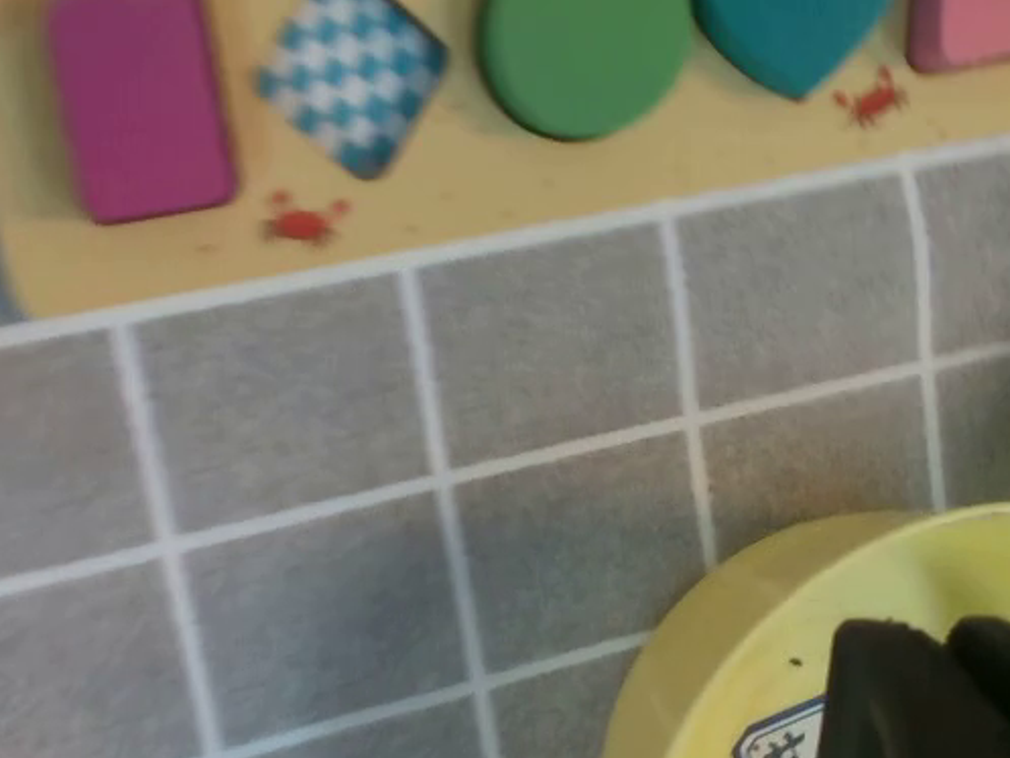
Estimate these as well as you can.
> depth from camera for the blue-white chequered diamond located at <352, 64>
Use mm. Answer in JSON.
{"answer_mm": 196}
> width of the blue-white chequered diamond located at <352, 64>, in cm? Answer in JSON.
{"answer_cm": 2.5}
